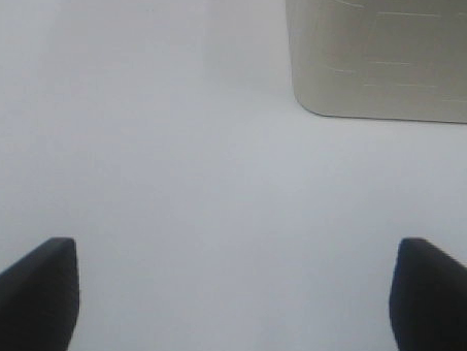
Distance of the beige bin at (411,27) from the gripper fingertips? No need to be exact. 33 cm.
